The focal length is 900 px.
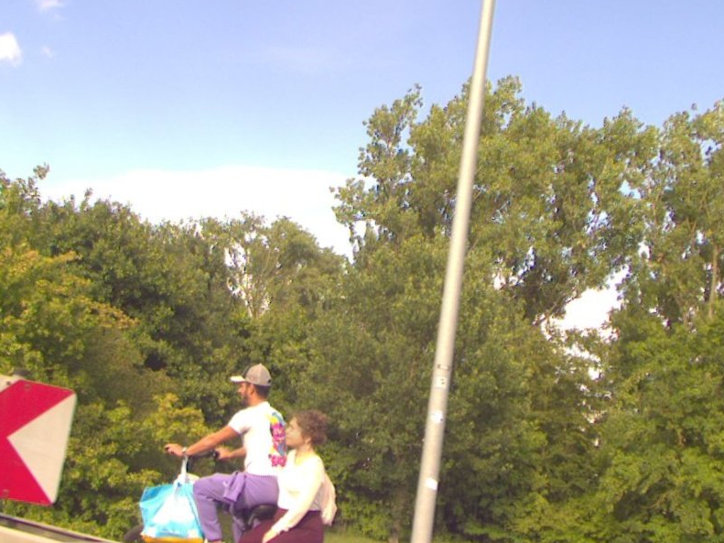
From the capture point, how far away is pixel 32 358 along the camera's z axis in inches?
540

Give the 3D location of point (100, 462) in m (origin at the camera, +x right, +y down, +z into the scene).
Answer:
(-4.50, 3.16, 15.16)

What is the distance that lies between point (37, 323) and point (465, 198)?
1044 centimetres

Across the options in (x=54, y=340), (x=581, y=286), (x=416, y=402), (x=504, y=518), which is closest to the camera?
(x=54, y=340)

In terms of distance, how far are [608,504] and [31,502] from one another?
3539cm

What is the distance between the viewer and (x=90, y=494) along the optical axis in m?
15.0

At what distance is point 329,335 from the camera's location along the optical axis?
36.1 metres

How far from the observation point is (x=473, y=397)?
34.7 metres

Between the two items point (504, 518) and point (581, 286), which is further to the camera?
point (581, 286)

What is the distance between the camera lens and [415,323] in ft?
116

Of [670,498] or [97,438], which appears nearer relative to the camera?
[97,438]

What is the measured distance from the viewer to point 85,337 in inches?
630

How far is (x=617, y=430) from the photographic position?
134 ft

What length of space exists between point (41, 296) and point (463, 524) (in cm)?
2981

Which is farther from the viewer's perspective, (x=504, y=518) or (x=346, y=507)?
(x=504, y=518)

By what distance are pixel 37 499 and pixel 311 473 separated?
7.47 ft

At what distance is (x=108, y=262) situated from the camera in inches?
1047

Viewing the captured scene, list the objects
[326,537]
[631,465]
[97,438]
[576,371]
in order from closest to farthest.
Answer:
[326,537]
[97,438]
[631,465]
[576,371]

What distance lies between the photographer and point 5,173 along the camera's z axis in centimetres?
1744

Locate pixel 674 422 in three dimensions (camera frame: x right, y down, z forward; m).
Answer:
(12.57, 5.88, 36.33)

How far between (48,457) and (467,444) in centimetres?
3148

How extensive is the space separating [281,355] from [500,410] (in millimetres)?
9494

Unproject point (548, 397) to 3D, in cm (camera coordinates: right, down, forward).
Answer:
(884, 577, 4263)
